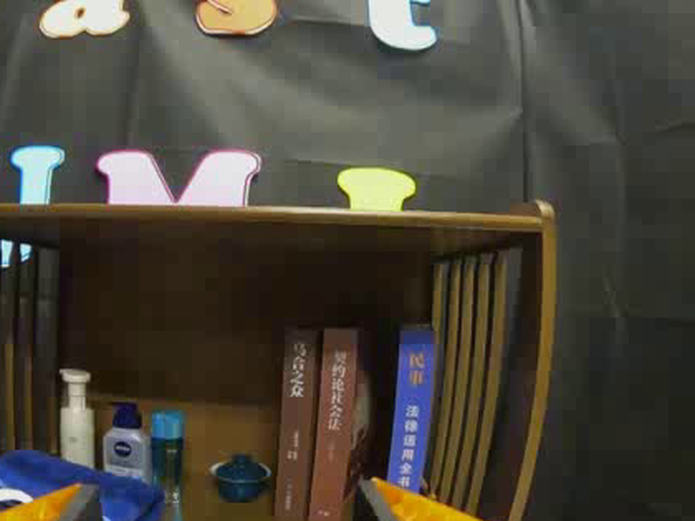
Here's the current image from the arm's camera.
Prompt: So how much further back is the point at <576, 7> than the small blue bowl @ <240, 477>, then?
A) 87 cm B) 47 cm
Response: B

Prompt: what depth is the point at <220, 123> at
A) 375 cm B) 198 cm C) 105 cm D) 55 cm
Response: C

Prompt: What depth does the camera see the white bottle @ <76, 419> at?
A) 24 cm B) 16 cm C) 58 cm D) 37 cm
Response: C

